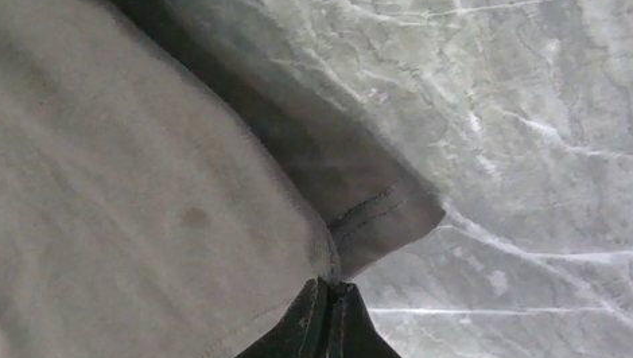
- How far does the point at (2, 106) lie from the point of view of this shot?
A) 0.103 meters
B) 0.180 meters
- B
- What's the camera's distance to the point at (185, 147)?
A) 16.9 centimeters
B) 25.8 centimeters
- A
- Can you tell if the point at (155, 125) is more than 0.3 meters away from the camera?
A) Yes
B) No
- B
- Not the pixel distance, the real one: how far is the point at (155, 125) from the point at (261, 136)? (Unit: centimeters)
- 3.0 centimeters
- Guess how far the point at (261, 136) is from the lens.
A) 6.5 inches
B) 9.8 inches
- A
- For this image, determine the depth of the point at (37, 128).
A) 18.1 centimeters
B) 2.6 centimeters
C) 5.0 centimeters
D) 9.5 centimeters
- A
